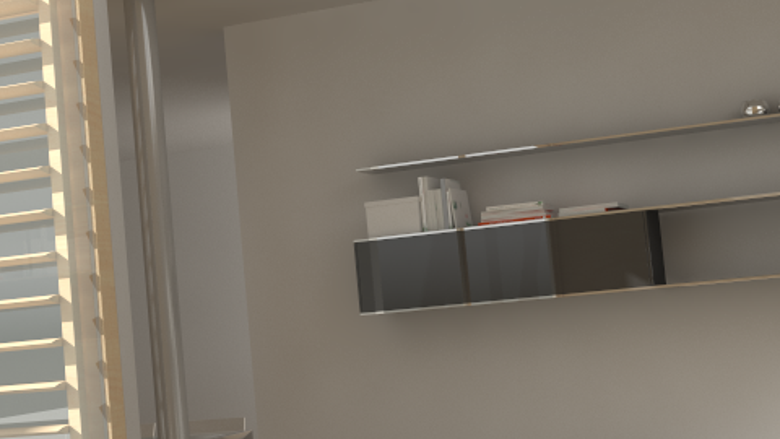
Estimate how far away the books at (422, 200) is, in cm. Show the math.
Edges: (421, 175), (421, 231)
True span ≈ 23.0 cm
Apparent span = 231 - 175 = 56 px
Focal length ≈ 1440 px
Distance = focal length * true span / apparent span = 1440 * 23.0 / 56 = 591.4 cm
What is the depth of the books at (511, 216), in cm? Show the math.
Edges: (480, 216), (552, 214)
True span ≈ 28.7 cm
Apparent span = sqrt((552 - 480)^2 + (216 - 214)^2) = 72 px
Distance = focal length * true span / apparent span = 1440 * 28.7 / 72 = 574.0 cm
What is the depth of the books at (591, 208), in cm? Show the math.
Edges: (558, 213), (624, 205)
True span ≈ 26.6 cm
Apparent span = sqrt((624 - 558)^2 + (213 - 205)^2) = 66 px
Distance = focal length * true span / apparent span = 1440 * 26.6 / 66 = 580.4 cm
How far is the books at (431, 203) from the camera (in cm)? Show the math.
Edges: (428, 176), (434, 230)
True span ≈ 22.8 cm
Apparent span = sqrt((434 - 428)^2 + (230 - 176)^2) = 54 px
Distance = focal length * true span / apparent span = 1440 * 22.8 / 54 = 608.0 cm
